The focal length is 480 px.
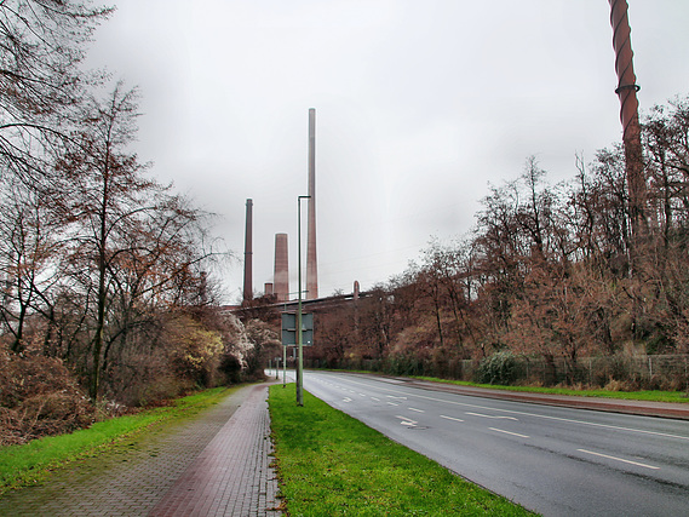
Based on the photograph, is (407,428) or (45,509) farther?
(407,428)

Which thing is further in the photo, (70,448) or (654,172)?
(654,172)

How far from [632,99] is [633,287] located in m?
23.0

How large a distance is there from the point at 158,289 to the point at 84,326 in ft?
9.06

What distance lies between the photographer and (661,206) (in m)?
26.2

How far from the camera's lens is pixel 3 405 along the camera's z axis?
11010mm

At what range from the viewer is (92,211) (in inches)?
517

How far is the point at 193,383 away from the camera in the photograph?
105ft

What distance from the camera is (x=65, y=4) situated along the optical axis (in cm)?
835

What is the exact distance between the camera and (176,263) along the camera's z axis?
16.7 metres

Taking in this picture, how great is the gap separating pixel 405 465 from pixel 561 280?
22947mm

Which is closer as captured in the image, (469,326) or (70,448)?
(70,448)

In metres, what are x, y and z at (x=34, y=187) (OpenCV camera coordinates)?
(-5.22, -1.20, 8.13)

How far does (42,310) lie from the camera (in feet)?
51.8

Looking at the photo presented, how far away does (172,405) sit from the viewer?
23057 millimetres

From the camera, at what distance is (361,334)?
72.8 m

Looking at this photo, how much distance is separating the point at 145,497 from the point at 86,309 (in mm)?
12714

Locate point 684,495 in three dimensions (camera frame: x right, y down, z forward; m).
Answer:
(4.77, 3.32, 6.62)

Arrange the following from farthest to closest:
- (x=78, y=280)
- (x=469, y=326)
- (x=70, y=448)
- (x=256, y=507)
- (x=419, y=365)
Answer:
(x=419, y=365) → (x=469, y=326) → (x=78, y=280) → (x=70, y=448) → (x=256, y=507)

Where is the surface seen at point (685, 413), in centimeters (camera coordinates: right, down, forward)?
(1059, 481, 1466)

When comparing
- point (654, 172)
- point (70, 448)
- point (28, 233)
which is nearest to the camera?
point (70, 448)

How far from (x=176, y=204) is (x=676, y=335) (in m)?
21.3

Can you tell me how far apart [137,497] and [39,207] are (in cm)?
563
